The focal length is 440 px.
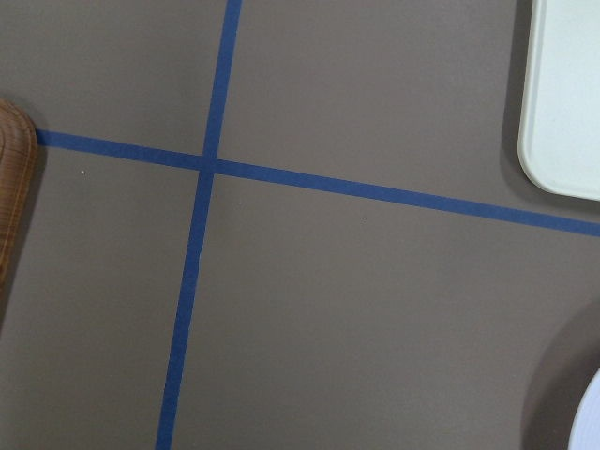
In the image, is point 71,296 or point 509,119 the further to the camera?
point 509,119

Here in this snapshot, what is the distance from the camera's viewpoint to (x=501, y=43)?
322 millimetres

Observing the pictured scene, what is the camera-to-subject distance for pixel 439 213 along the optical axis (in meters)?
0.312

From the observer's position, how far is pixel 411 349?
0.306 m

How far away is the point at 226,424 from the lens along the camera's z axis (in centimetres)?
28.9

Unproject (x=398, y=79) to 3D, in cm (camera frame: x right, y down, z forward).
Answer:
(7.1, -10.6, 31.3)

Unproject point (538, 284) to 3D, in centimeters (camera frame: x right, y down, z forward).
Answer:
(17.4, 4.2, 31.8)

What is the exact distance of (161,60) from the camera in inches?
11.61

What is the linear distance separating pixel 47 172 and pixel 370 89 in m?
0.225

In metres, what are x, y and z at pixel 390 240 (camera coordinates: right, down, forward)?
(0.063, 0.009, 0.308)

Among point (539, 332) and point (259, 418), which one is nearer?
point (259, 418)

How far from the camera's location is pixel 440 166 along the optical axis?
1.029ft

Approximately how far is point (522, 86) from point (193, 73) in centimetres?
23.9

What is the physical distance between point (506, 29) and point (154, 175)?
0.909 ft

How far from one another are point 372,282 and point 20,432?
24.8 cm

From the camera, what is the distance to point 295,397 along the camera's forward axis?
295 millimetres

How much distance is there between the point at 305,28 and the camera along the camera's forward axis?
30.7 centimetres

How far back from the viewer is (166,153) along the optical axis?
11.53 inches

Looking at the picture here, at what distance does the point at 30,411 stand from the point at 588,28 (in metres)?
0.478

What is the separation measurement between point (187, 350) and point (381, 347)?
0.131 metres
